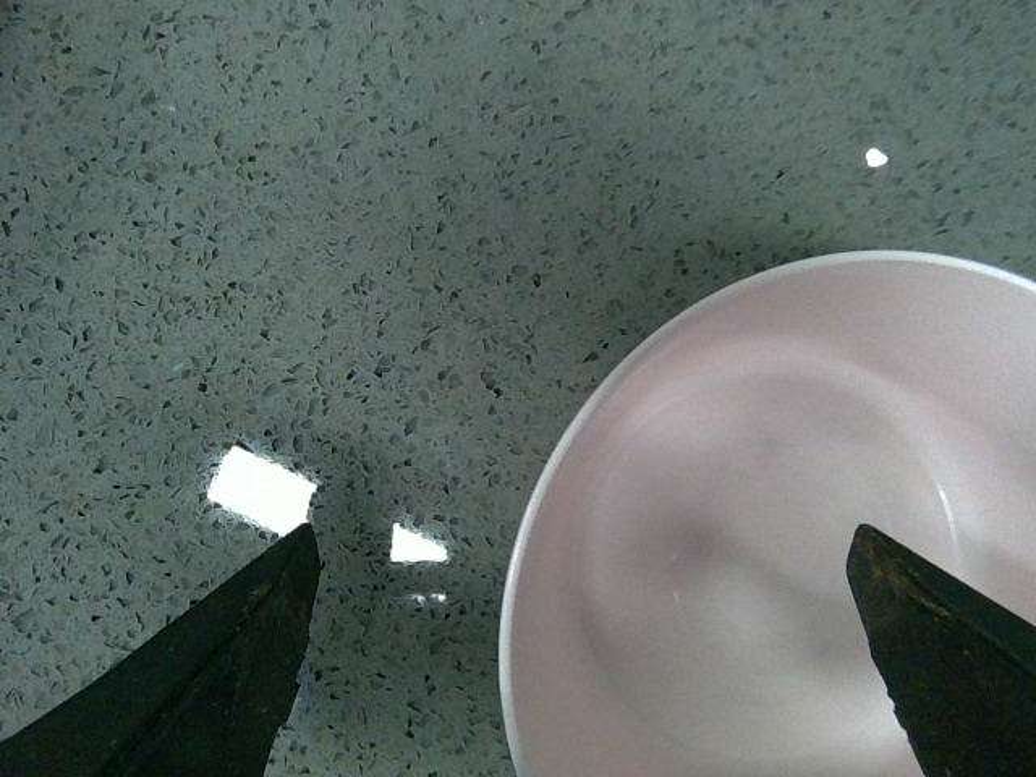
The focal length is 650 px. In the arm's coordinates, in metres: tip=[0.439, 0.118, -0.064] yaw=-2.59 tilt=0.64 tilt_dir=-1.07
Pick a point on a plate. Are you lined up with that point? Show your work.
Plate: at (836, 392)
Spot straight below the gripper: (551, 524)
Gap right in the picture ≈ 0.060 m
Gap up in the picture ≈ 0.029 m
Picture right, in the arm's axes = (cos(yaw), sin(yaw)) = (cos(-2.59), sin(-2.59)) = (-0.852, -0.524)
Picture up, in the arm's axes = (-sin(yaw), cos(yaw)) = (0.524, -0.852)
Move = gap right * picture right + gap up * picture up = 0.060 * (-0.852, -0.524) + 0.029 * (0.524, -0.852) = (-0.036, -0.056) m
New position = tip + move = (0.439, 0.118) + (-0.036, -0.056) = (0.403, 0.062) m
Length of the move = sqrt((-0.036)^2 + (-0.056)^2) = 0.067 m
Lined up (within 0.02 m)? 0.067 >= 0.02, so no
